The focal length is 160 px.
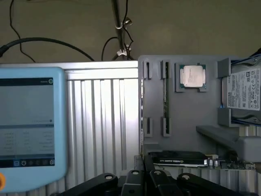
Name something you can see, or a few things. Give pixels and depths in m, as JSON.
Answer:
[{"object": "ram", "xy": [166, 95], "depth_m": 0.323}, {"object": "black expansion card", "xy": [180, 158], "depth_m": 0.255}, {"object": "processor chip", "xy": [193, 76], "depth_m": 0.312}, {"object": "grey parts tray", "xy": [183, 118], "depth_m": 0.327}, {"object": "blue-framed tablet", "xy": [30, 127], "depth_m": 0.297}, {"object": "hard drive", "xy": [245, 92], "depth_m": 0.258}]

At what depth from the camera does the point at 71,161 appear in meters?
0.329

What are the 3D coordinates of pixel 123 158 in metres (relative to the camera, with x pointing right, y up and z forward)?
(-0.014, -0.121, 0.331)

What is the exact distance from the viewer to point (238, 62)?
0.910 feet

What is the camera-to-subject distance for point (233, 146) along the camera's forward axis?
211mm

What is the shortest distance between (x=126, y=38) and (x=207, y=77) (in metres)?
0.963

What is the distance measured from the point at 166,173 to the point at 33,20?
4.734 feet

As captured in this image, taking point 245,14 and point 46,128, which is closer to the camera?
point 46,128

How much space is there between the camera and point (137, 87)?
1.090 ft

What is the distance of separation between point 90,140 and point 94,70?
0.145 m

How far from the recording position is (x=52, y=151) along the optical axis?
0.973 feet

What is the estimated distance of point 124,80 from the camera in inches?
13.05

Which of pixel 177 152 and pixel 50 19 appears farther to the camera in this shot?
pixel 50 19

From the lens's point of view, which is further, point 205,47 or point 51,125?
point 205,47

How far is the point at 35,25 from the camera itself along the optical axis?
1.172 metres

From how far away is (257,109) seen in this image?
0.233 meters

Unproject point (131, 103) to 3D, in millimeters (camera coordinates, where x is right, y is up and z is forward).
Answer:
(2, -7, 332)

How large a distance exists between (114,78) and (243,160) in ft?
0.816
